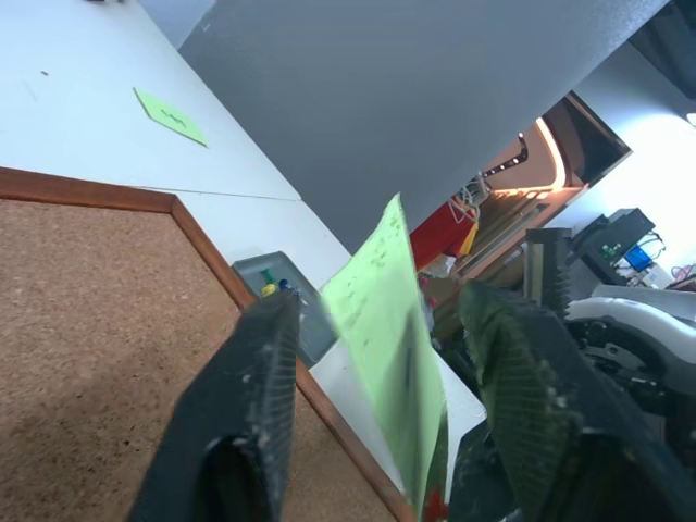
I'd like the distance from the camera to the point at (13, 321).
Approximately 14.2 centimetres

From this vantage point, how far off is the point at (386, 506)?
Approximately 22.8 centimetres

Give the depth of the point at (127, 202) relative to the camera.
Approximately 24.1 centimetres

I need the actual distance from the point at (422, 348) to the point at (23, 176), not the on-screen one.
Approximately 19.4 centimetres

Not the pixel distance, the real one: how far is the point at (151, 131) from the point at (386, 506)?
Approximately 34.8 centimetres

